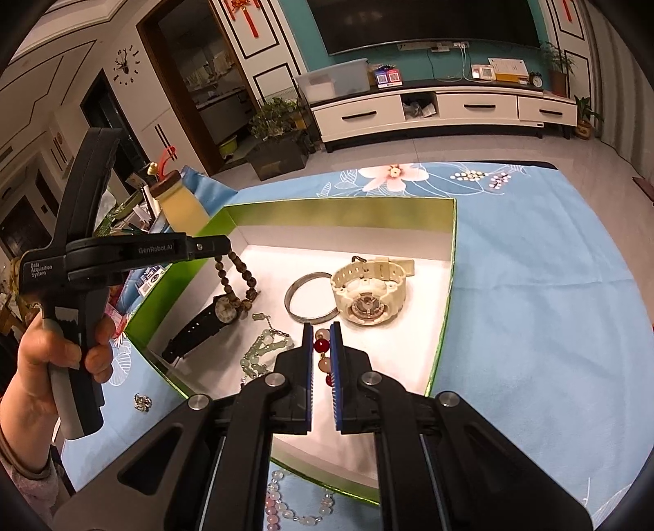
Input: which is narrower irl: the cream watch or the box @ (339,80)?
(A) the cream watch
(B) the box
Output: (A) the cream watch
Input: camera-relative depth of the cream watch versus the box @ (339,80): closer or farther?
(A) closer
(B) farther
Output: (A) closer
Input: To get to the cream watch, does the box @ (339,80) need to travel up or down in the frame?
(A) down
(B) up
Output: (A) down
